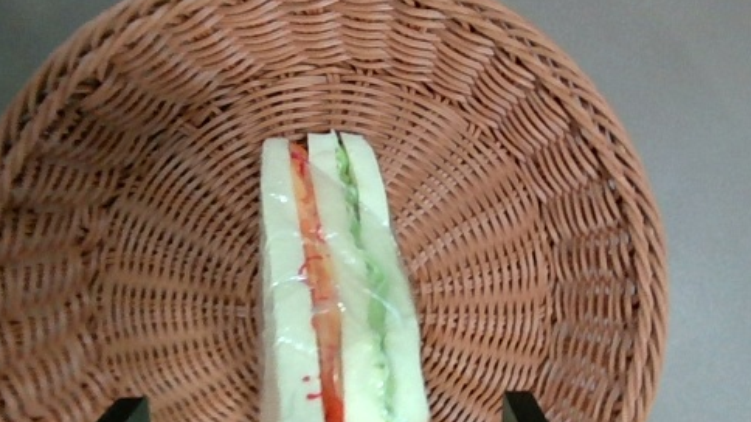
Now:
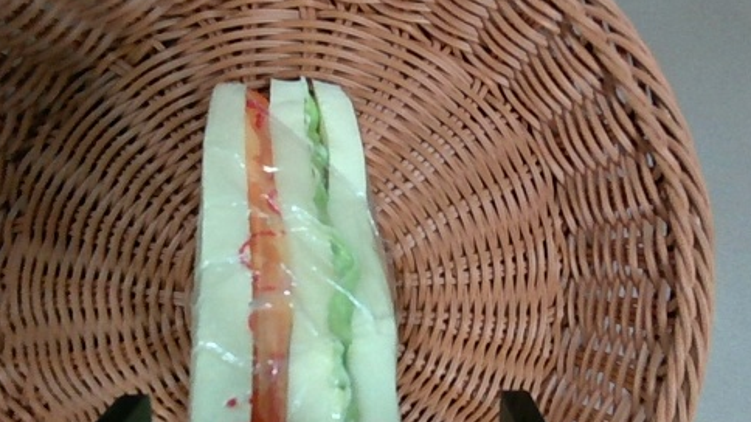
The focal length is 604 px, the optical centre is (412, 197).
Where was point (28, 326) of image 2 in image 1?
[121, 338]
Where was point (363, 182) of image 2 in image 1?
[386, 213]
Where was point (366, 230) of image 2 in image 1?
[391, 251]
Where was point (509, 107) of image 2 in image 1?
[499, 144]
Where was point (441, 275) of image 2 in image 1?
[450, 283]
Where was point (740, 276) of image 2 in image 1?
[700, 273]
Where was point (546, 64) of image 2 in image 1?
[526, 111]
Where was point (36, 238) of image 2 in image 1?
[125, 267]
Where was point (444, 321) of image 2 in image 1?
[454, 321]
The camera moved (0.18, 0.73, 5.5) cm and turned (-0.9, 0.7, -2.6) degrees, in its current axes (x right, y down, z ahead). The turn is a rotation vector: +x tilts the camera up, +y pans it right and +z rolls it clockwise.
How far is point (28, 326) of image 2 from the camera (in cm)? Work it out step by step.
In image 1: (121, 338)
Lens distortion: small
Corrected for the turn = (121, 338) rotated by (0.9, -0.7, 2.6) degrees = (107, 315)
Disparity in x = 107 - 28 = 79 px
Pixels from centre = 107 - 412 = -305 px
Depth = (focal length · move right - pixels from centre · move ahead) / disparity = (604 · 0.18 - (-305) · 5.5) / 79 = (108.72 - (-1677.5)) / 79 = 1786.22 / 79 = 22.6 cm
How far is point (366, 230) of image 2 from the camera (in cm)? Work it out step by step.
In image 1: (391, 251)
Lens distortion: small
Corrected for the turn = (391, 251) rotated by (0.9, -0.7, 2.6) degrees = (381, 240)
Disparity in x = 381 - 366 = 15 px
Pixels from centre = 381 - 412 = -31 px
Depth = (focal length · move right - pixels from centre · move ahead) / disparity = (604 · 0.18 - (-31) · 5.5) / 15 = (108.72 - (-170.5)) / 15 = 279.22 / 15 = 18.6 cm
